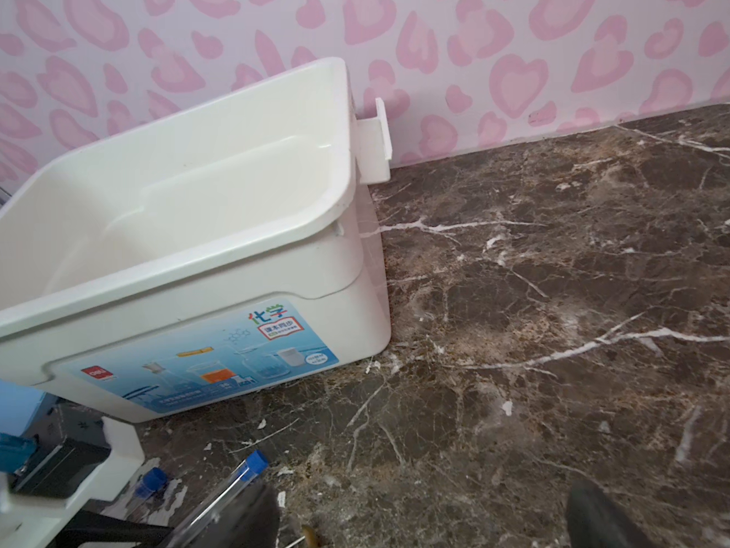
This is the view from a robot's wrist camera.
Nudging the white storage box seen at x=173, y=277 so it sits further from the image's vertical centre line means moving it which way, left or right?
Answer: left
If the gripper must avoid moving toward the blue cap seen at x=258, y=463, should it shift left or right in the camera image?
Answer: right
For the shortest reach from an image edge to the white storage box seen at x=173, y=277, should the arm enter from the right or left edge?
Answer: left
